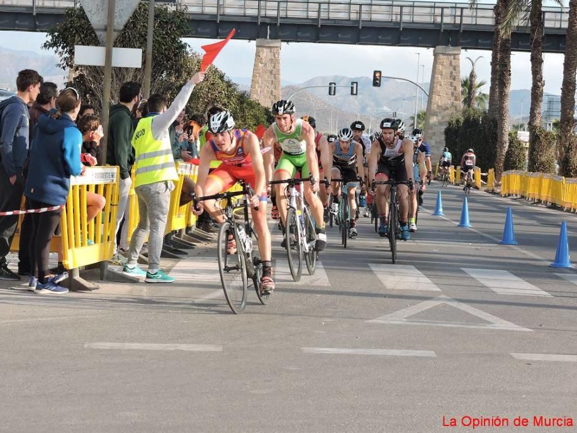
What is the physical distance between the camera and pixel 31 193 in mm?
9375

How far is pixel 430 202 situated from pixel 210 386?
2737cm

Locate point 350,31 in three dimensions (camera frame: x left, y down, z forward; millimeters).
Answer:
(-4002, -11904, 63859)

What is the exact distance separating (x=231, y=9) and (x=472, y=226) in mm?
44722

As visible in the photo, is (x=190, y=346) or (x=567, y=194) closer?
(x=190, y=346)

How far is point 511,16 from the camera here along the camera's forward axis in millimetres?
42698

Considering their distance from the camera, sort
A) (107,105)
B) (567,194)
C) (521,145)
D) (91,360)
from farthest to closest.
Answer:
(521,145) → (567,194) → (107,105) → (91,360)

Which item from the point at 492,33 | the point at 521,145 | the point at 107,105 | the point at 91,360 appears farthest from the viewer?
the point at 492,33

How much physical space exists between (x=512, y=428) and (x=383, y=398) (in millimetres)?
843

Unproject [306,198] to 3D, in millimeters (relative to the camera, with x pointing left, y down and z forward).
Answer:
(-220, -216, 11977)

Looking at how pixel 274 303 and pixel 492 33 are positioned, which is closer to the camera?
pixel 274 303

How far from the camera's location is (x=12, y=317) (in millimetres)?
8226

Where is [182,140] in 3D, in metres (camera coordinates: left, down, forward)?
(1.70, -1.22, 15.98)

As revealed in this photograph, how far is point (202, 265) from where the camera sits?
12.4 meters

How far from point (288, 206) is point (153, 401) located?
573 cm

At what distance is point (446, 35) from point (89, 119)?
189 ft

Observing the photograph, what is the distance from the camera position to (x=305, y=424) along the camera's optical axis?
5.25 meters

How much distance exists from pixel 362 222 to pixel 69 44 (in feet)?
49.6

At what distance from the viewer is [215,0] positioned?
6255 cm

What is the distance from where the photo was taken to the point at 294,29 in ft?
214

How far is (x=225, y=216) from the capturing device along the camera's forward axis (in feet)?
30.5

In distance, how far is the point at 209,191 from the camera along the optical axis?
9469 mm
